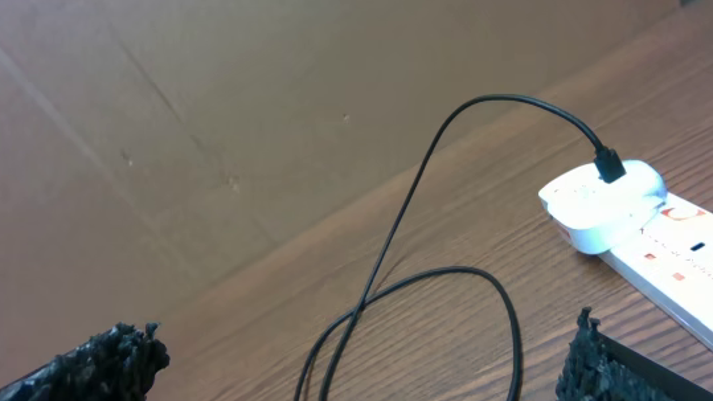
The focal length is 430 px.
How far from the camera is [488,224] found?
41.9 cm

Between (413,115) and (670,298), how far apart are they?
418 mm

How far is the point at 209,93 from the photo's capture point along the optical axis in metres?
0.579

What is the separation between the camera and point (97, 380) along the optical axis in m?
0.076

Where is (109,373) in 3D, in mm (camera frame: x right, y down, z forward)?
(-45, 32, 80)

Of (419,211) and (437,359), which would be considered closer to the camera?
(437,359)

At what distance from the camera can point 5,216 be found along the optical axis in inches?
24.65

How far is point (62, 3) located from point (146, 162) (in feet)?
0.712

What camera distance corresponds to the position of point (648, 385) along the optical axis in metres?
0.069

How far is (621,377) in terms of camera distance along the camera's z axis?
7.6cm

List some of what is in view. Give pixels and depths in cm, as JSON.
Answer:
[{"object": "brown board wall", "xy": [207, 88], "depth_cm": 57.5}, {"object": "socket", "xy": [712, 266], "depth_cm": 23.4}]

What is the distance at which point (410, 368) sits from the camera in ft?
1.082

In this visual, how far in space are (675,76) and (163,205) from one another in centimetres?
66.6

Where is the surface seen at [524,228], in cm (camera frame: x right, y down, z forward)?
(15.2, 2.5, 38.5)

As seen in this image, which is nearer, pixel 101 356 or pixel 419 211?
pixel 101 356

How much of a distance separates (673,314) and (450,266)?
183mm

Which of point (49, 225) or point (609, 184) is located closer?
point (609, 184)

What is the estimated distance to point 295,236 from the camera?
0.658 meters
